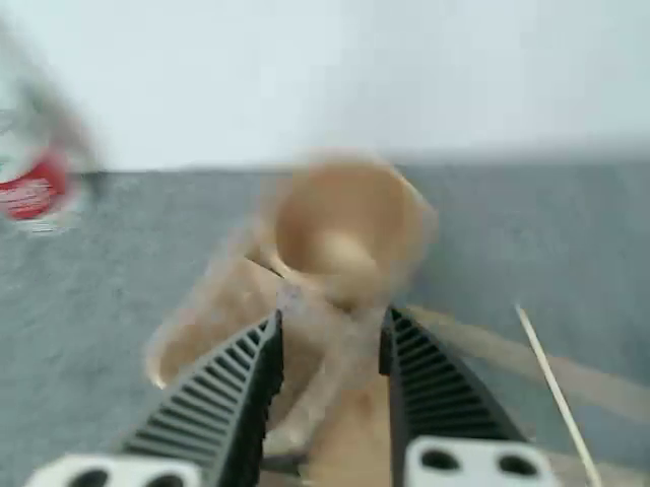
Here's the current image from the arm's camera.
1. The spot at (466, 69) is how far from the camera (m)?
Around 0.329 m.
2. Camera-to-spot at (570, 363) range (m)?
Around 0.332 m.
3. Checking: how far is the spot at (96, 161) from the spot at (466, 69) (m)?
Around 0.331 m.
